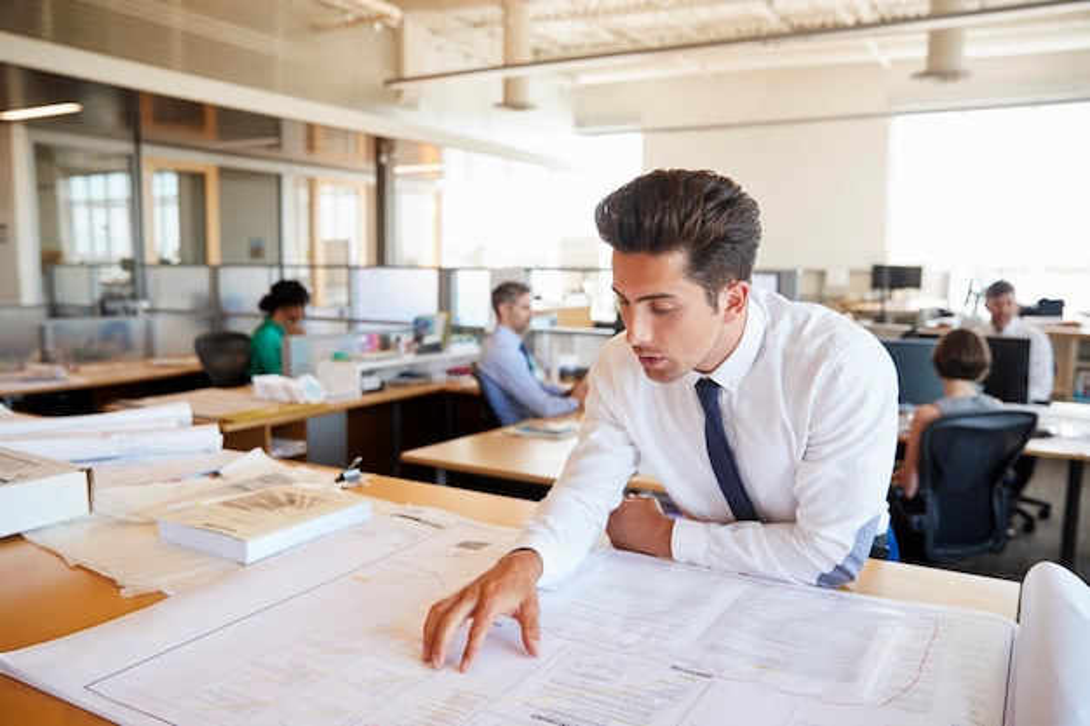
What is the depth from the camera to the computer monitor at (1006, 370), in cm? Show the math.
Opposite edges: (1006, 336), (1006, 403)
True size parallel to the image plane ~ 33.0 cm
Apparent size = 403 - 336 = 67 px
Focal length ~ 840 px
Depth = focal length * true size / apparent size = 840 * 33.0 / 67 = 413.7 cm
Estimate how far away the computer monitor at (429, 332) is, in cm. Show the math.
Opposite edges: (430, 314), (430, 353)
True size parallel to the image plane ~ 22.6 cm
Apparent size = 353 - 314 = 39 px
Depth = focal length * true size / apparent size = 840 * 22.6 / 39 = 486.8 cm
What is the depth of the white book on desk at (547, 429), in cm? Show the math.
Opposite edges: (507, 431), (579, 428)
True size parallel to the image plane ~ 30.4 cm
Apparent size = sqrt((579 - 507)**2 + (431 - 428)**2) = 72 px
Depth = focal length * true size / apparent size = 840 * 30.4 / 72 = 354.7 cm
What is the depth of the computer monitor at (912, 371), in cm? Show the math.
Opposite edges: (913, 338), (913, 406)
True size parallel to the image plane ~ 32.5 cm
Apparent size = 406 - 338 = 68 px
Depth = focal length * true size / apparent size = 840 * 32.5 / 68 = 401.5 cm
